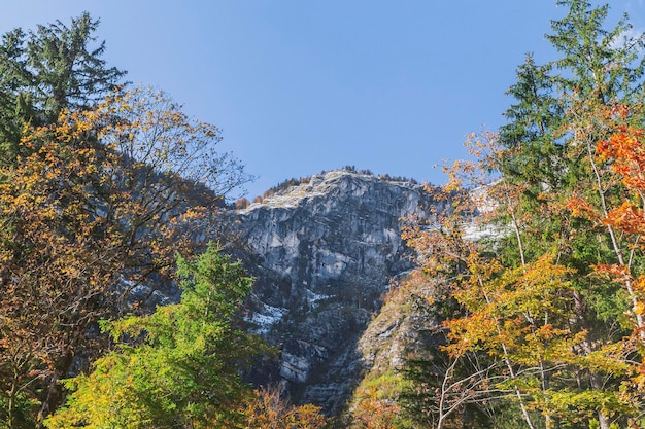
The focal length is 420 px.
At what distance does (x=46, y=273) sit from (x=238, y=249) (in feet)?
17.2

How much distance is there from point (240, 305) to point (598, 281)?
33.5 ft

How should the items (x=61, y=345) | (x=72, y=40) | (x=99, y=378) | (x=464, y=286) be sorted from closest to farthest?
(x=99, y=378)
(x=61, y=345)
(x=464, y=286)
(x=72, y=40)

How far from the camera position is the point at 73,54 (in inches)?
695

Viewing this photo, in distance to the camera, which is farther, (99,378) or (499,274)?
(499,274)

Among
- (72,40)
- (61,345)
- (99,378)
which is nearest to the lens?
(99,378)

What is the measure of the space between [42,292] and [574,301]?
13.6m

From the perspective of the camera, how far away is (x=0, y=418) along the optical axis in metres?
8.32

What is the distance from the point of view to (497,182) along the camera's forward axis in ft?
40.3

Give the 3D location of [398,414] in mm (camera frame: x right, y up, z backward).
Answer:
(2674, -7057, -14734)

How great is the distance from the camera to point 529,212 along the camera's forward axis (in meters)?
12.6

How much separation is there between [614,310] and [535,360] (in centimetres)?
474

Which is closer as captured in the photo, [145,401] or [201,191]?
[145,401]

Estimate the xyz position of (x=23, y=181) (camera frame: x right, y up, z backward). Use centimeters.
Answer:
(-731, 81, -1020)

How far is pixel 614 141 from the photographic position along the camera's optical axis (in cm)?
512

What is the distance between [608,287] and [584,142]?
413 centimetres

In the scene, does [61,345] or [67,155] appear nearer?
[61,345]

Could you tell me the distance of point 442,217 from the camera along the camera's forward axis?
41.3 feet

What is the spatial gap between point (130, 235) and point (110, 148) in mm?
2483

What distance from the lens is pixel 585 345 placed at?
10.5 m

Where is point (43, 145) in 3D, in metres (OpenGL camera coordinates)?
(-8.05, 1.99, -12.05)

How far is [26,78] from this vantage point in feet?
53.4

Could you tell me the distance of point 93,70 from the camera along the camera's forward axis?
17984 mm
